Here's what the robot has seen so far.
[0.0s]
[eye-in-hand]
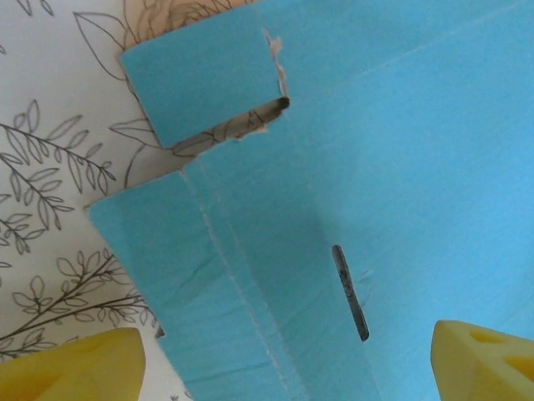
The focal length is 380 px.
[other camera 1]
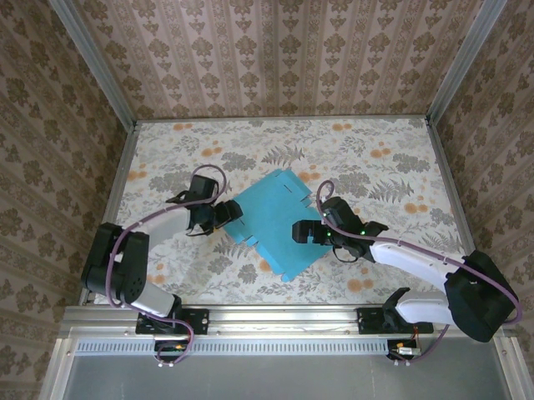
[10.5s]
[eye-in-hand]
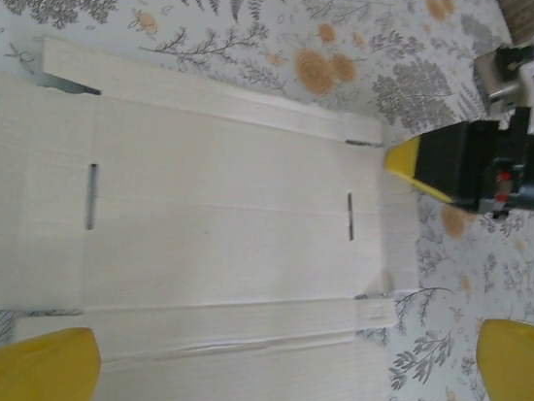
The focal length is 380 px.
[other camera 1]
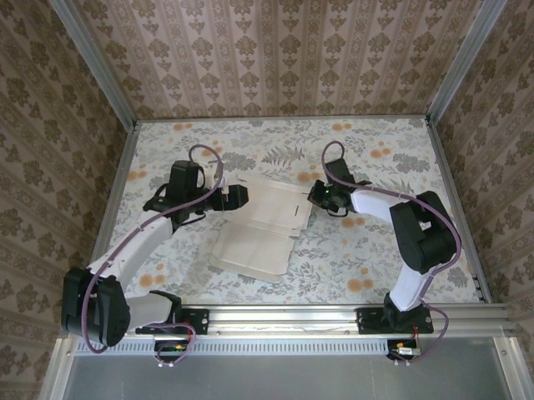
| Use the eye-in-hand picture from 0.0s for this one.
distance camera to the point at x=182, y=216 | 0.094m |
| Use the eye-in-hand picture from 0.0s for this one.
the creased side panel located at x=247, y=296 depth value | 0.105m |
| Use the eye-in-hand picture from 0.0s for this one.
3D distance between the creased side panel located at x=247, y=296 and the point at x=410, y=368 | 0.086m |
